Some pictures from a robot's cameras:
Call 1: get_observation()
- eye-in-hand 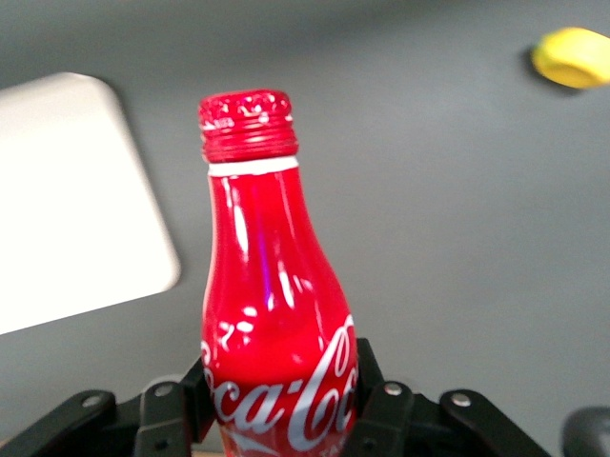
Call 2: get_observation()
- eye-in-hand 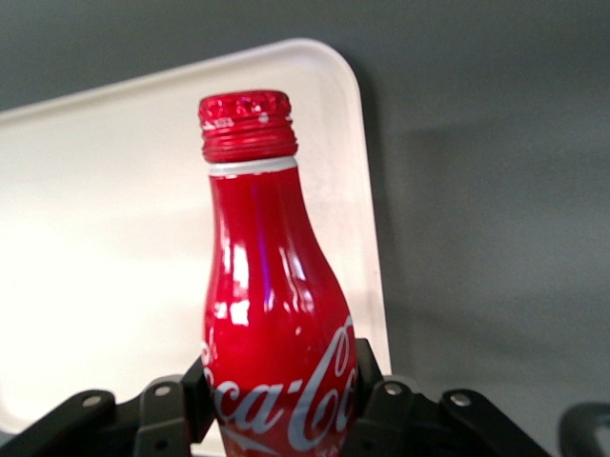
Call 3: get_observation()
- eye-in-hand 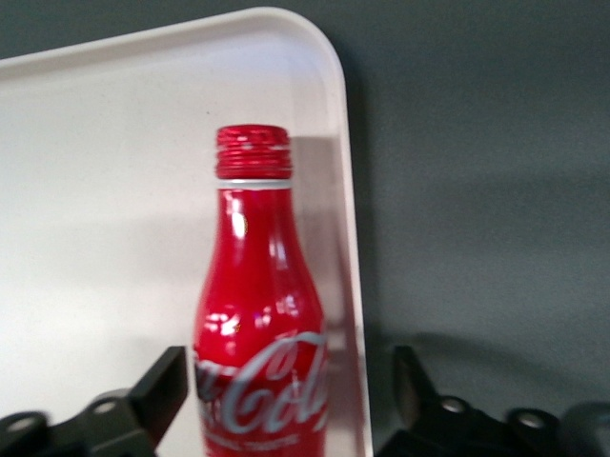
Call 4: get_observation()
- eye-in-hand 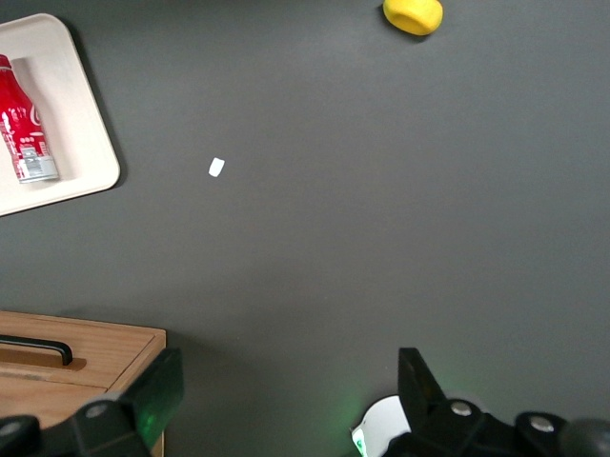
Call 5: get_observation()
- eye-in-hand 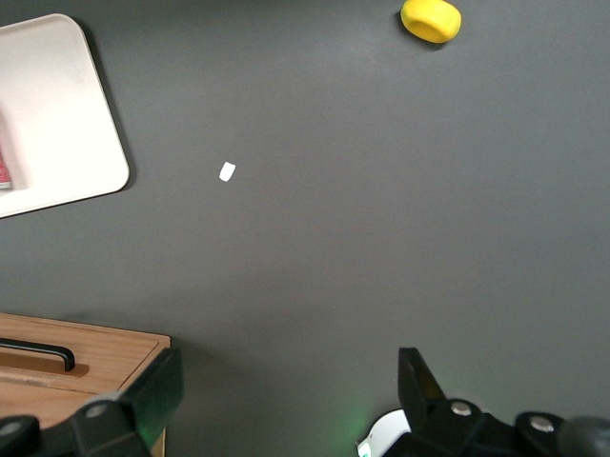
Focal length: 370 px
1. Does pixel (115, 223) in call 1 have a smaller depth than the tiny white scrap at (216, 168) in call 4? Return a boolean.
True
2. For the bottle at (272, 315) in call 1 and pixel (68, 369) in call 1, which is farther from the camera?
Pixel (68, 369) in call 1.
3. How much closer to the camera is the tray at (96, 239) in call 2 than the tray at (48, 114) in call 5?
30.0 centimeters.
